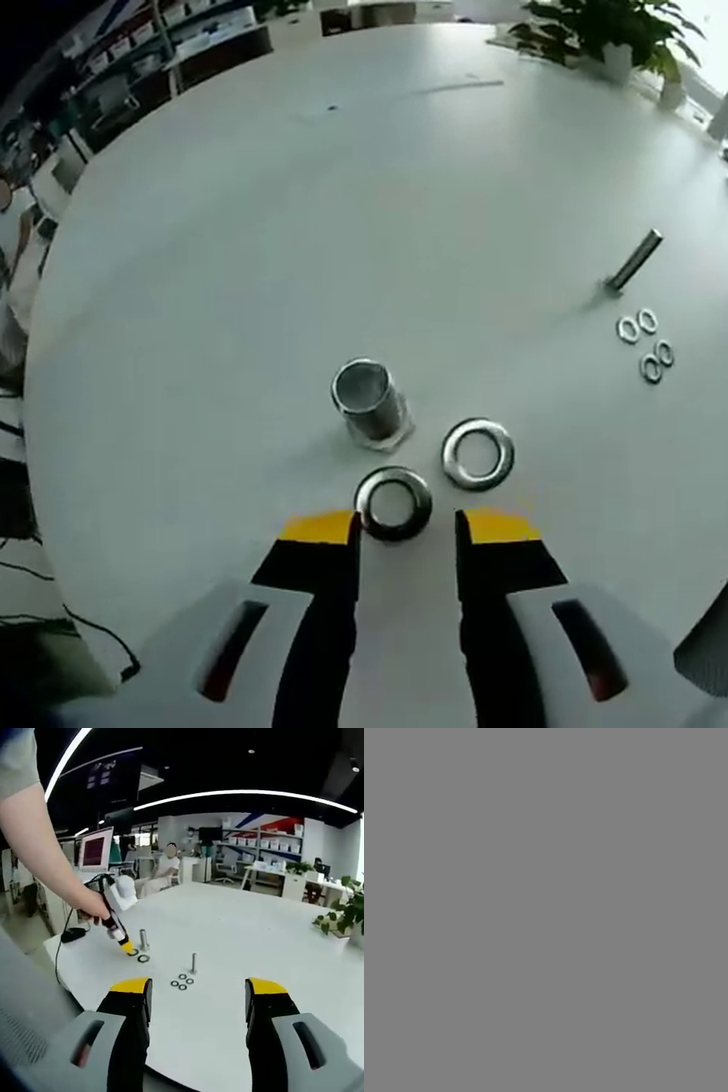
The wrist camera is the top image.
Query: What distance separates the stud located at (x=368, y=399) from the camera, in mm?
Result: 88 mm.
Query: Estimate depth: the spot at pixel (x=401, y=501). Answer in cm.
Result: 13.9 cm.
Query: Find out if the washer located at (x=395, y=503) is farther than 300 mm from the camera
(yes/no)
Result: No.
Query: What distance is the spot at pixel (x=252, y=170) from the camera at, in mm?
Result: 246 mm.
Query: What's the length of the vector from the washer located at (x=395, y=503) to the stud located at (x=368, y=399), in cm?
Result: 7.7 cm.
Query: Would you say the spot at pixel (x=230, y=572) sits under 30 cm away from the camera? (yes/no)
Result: Yes.
